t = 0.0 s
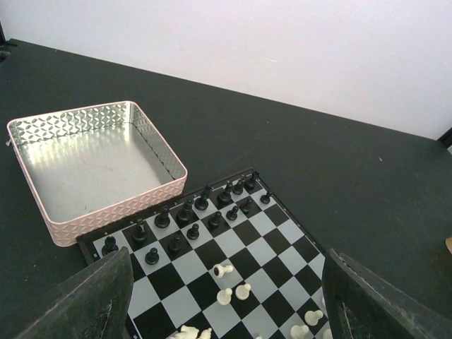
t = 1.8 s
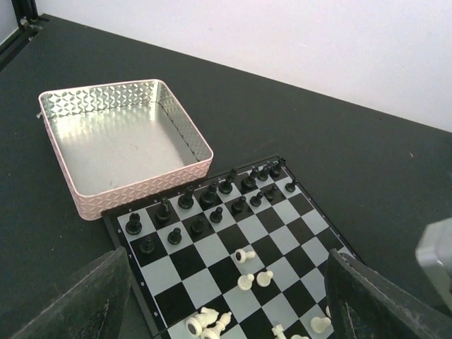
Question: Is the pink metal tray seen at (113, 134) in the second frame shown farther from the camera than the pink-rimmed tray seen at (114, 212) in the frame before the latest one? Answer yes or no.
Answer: yes

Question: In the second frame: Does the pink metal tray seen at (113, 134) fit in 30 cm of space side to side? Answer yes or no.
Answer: yes

